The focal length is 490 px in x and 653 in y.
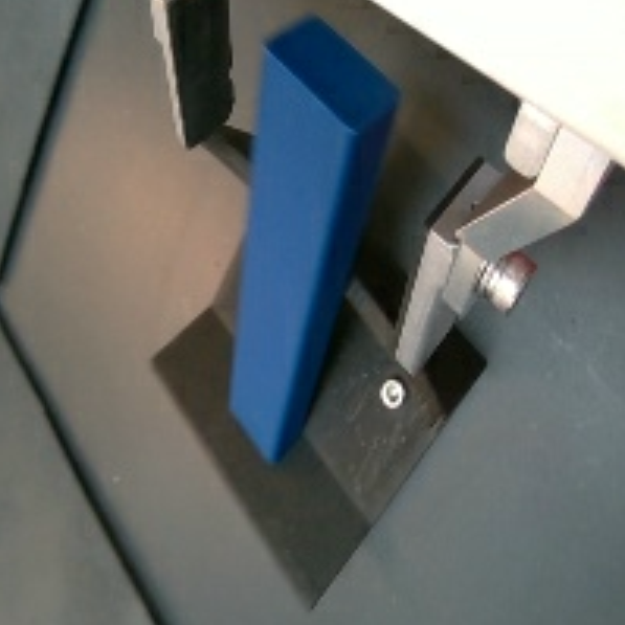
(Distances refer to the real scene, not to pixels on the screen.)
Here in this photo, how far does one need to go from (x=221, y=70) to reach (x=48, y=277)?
0.819ft

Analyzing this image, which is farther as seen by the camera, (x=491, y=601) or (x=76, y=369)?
(x=76, y=369)

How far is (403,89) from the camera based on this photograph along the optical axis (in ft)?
0.715

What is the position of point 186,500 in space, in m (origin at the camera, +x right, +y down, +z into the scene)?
(-0.076, 0.086, 0.292)

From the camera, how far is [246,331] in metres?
0.194

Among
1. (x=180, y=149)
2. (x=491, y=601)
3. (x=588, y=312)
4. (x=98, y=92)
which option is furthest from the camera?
(x=98, y=92)

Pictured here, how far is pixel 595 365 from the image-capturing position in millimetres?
192

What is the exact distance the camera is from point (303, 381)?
19.4 cm

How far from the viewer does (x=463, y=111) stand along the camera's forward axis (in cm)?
20.8

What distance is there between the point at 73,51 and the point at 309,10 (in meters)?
0.177

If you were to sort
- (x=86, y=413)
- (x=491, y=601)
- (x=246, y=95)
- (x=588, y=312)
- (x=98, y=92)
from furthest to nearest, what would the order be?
(x=86, y=413)
(x=98, y=92)
(x=246, y=95)
(x=491, y=601)
(x=588, y=312)

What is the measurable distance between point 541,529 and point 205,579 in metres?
0.186

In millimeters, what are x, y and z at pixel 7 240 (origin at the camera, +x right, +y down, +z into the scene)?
(-232, -41, 356)

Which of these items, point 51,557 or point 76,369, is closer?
point 51,557

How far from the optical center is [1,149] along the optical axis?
1.068ft

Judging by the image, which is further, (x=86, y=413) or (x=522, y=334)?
(x=86, y=413)

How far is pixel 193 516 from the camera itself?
0.290 meters

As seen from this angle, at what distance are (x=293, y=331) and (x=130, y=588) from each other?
21.7 centimetres

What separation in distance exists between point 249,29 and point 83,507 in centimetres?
25.3

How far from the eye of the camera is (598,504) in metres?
0.194

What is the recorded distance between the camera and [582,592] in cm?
19.8

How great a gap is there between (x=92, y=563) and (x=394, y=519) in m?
0.203

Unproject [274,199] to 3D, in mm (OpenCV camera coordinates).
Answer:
(-11, -25, 146)
